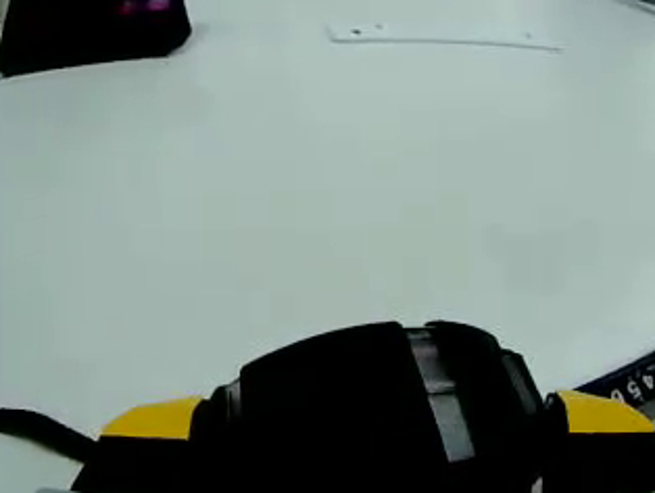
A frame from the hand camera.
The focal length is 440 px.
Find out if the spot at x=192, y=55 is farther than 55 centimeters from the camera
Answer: No.
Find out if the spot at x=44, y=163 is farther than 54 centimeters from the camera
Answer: No.
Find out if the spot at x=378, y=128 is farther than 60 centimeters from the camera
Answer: No.
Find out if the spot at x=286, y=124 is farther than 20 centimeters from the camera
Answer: Yes.
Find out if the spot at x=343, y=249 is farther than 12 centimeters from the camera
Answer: Yes.
